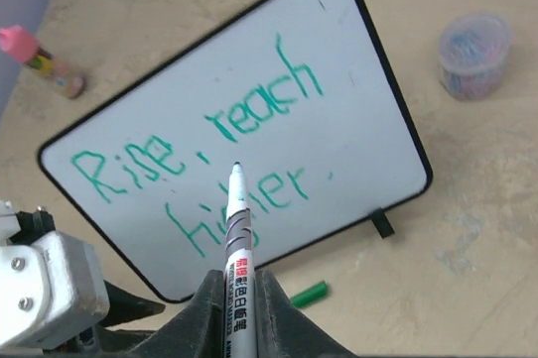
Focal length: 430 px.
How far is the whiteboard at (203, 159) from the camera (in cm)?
37.4
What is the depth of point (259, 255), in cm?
42.8
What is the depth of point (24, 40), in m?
0.580
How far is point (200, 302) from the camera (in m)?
0.108
